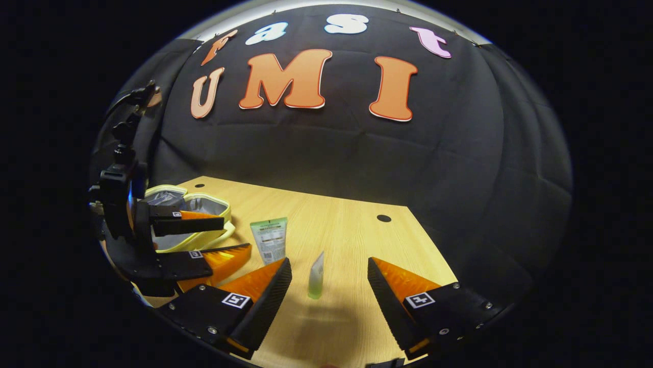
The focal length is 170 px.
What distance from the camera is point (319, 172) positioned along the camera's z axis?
25.60 inches

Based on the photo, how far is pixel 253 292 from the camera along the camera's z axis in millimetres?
85

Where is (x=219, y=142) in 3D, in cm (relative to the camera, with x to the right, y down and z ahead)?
(-49.7, -31.1, 64.6)

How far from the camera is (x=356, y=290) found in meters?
0.273

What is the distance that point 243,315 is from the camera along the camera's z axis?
5.6 centimetres

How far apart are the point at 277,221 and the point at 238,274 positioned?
0.160 metres

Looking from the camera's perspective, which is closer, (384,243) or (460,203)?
(384,243)

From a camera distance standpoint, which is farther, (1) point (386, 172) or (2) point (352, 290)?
(1) point (386, 172)

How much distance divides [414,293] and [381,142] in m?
0.568

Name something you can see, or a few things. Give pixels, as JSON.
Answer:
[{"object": "slim pale-green tube", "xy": [316, 276]}]

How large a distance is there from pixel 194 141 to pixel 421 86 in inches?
43.22

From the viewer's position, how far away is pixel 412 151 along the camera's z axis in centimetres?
53.1

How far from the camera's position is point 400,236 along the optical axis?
1.494 feet

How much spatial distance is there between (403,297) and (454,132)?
2.233ft

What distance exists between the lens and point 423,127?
474 mm

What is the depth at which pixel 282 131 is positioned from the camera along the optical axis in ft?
1.908

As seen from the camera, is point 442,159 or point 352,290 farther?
point 442,159

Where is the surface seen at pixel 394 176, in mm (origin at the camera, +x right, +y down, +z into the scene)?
(268, -104, 599)
